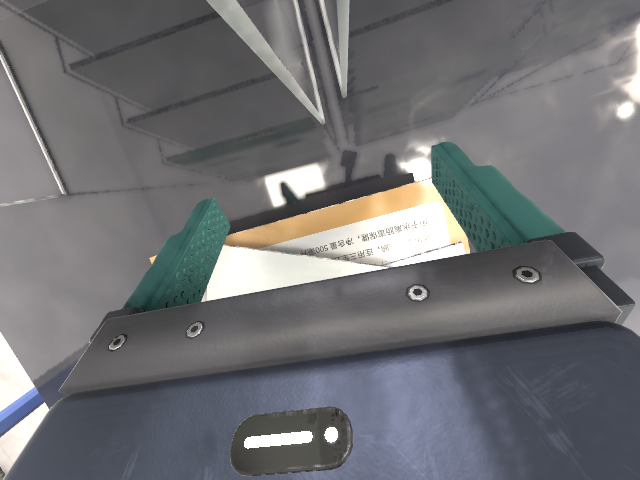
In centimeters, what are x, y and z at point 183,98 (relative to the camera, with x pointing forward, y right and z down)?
(22.5, -10.7, -11.1)

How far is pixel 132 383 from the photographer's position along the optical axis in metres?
0.061

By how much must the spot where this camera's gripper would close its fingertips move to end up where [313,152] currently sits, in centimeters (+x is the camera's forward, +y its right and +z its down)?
(7.7, -0.6, -4.3)

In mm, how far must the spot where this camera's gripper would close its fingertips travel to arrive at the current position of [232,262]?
83

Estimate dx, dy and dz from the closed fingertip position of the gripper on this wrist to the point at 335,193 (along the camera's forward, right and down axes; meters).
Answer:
(0.083, 0.012, -0.011)

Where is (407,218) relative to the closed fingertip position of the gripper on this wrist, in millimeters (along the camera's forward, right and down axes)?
(29, 54, 13)

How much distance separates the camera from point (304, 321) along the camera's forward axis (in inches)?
2.39

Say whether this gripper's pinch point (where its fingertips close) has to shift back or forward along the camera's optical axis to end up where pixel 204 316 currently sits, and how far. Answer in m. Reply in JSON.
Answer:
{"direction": "back", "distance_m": 0.081}

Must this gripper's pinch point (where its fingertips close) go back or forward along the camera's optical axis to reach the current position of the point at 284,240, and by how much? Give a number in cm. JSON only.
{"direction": "forward", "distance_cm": 4.0}

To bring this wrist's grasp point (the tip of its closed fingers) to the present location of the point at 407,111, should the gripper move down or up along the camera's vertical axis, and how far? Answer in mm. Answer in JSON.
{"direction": "up", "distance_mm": 69}

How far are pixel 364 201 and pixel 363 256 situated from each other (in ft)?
0.118

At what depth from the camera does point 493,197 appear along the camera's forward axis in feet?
0.311

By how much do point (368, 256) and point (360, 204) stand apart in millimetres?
35

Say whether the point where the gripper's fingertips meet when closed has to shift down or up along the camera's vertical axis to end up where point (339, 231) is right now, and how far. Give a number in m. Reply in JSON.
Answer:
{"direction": "down", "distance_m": 0.021}

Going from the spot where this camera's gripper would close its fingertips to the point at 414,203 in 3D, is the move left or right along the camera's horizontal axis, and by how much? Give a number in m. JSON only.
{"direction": "right", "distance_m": 0.057}

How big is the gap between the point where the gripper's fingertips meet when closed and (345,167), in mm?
85

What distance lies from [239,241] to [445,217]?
0.133 m

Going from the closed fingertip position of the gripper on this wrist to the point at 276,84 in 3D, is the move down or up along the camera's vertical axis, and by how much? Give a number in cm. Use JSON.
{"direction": "up", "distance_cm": 9.0}

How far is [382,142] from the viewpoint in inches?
8.67

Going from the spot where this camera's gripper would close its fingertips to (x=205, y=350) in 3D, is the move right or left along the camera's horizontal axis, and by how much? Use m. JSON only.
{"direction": "left", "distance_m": 0.025}
